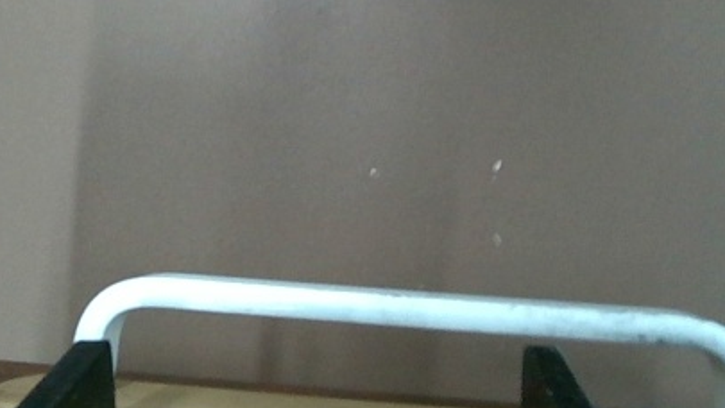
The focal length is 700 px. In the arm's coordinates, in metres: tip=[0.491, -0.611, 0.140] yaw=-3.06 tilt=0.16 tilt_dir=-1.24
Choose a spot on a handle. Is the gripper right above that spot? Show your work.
Handle: at (409, 306)
Spot straight below the gripper: (353, 277)
Offset right in the image: about 0.022 m
Offset up in the image: about 0.013 m, after correcting for the viewing angle (in raw pixels, the point is below the landing spot)
Image right, in the arm's axes = (cos(yaw), sin(yaw)) = (cos(-3.06), sin(-3.06)) = (-0.997, -0.082)
Image up, in the arm's axes = (-sin(yaw), cos(yaw)) = (0.082, -0.997)
Move = offset right * image right + offset up * image up = 0.022 * (-0.997, -0.082) + 0.013 * (0.082, -0.997) = (-0.021, -0.015) m
New position = tip + move = (0.491, -0.611) + (-0.021, -0.015) = (0.470, -0.626) m
Length of the move = sqrt((-0.021)^2 + (-0.015)^2) = 0.026 m
Lined up (within 0.02 m)? 0.026 >= 0.02, so no
